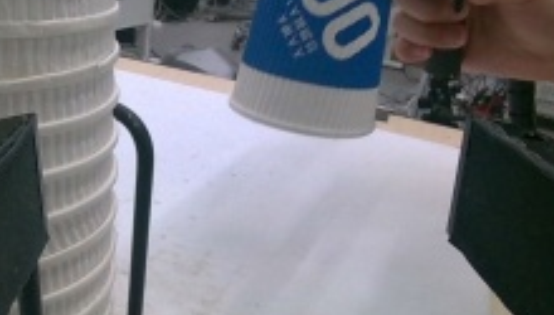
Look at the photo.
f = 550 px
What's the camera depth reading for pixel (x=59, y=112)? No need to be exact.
Close to 6 inches.

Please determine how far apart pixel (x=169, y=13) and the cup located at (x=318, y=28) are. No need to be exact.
roughly 153 inches

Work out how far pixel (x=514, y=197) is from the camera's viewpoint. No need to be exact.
I'd estimate 3 inches.

